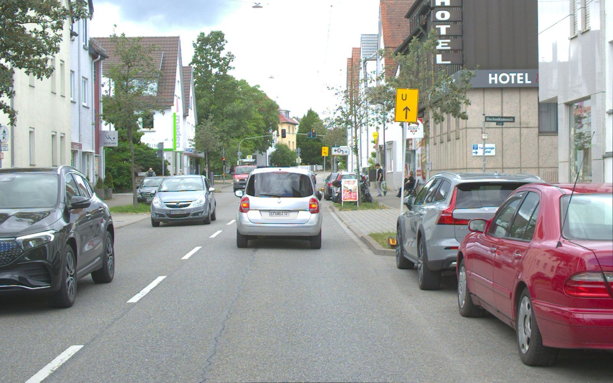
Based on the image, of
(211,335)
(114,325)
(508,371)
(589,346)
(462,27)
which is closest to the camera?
(589,346)

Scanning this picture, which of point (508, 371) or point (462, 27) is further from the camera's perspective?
point (462, 27)

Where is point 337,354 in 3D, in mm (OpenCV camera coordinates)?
(278, 1396, 9194)

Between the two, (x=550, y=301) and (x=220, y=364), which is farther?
(x=220, y=364)

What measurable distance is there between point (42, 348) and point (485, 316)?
437cm

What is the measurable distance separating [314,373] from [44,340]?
3.05 m

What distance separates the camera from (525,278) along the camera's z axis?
28.3 feet

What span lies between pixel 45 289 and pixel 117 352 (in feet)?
10.0

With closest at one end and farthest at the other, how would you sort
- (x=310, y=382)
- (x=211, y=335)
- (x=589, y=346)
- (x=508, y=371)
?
(x=589, y=346)
(x=310, y=382)
(x=508, y=371)
(x=211, y=335)

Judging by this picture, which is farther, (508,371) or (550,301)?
(508,371)

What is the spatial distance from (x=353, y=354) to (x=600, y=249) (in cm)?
237

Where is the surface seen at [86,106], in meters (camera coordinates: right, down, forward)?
(-9.98, -3.71, 50.06)

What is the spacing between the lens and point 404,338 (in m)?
10.1

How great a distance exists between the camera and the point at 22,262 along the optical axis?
11.9m

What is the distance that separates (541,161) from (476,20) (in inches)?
214

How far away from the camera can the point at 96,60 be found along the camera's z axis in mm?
52534

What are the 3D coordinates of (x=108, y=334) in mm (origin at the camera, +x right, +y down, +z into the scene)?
(-1856, 1378, 10368)

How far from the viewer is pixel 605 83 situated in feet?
71.7

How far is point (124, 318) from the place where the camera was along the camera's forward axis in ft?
38.0

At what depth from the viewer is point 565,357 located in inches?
320

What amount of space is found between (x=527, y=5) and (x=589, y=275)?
32.3m

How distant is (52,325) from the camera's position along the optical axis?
11.1 m

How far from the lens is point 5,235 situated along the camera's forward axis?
12.1 m
